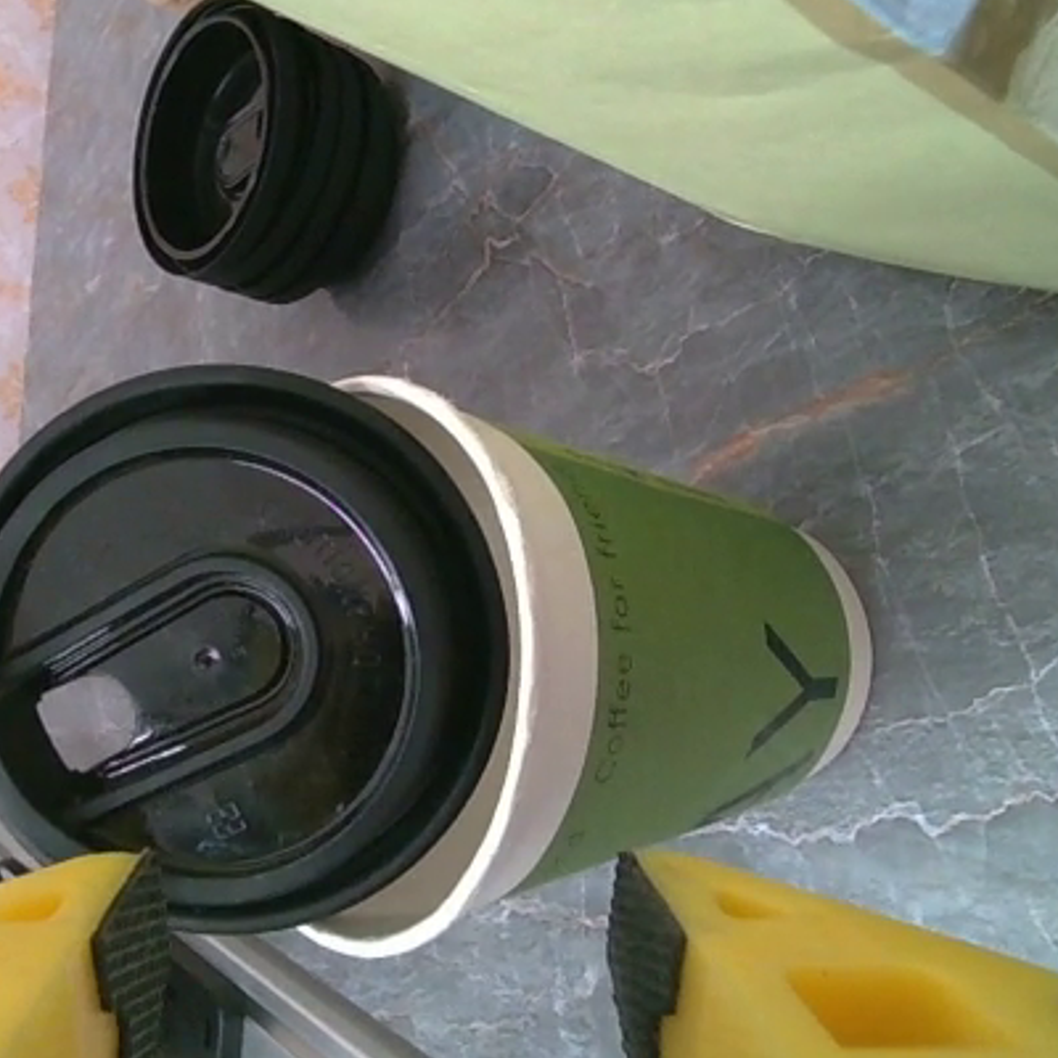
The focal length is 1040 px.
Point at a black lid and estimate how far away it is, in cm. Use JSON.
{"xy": [234, 543], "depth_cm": 15.1}
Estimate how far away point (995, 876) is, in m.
0.18
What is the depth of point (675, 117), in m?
0.11
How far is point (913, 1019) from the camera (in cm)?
7.0
